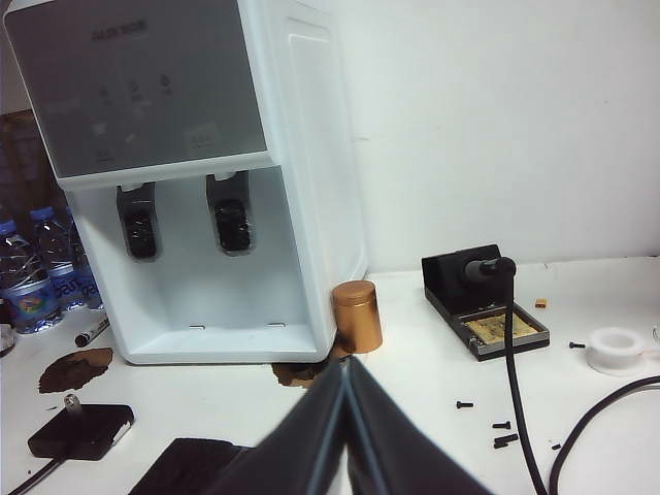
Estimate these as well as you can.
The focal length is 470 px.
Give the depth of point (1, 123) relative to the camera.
181.1 centimetres
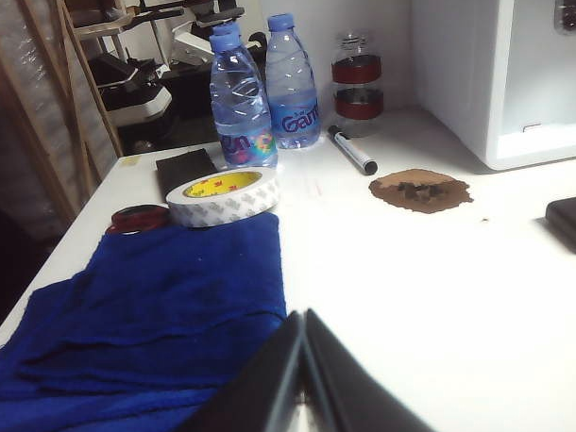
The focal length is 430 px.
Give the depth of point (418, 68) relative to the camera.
60.9 centimetres
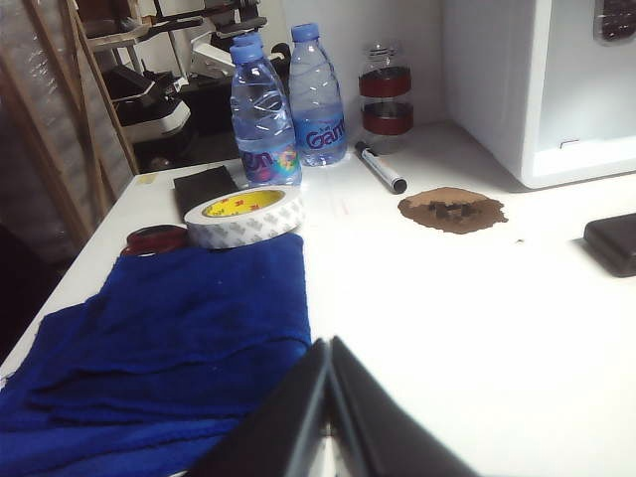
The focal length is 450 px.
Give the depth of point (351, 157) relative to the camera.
60.8 centimetres
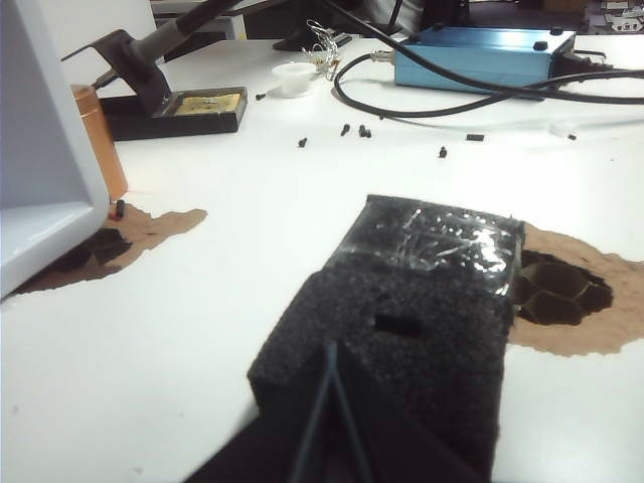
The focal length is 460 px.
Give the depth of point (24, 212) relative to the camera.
24.5 centimetres
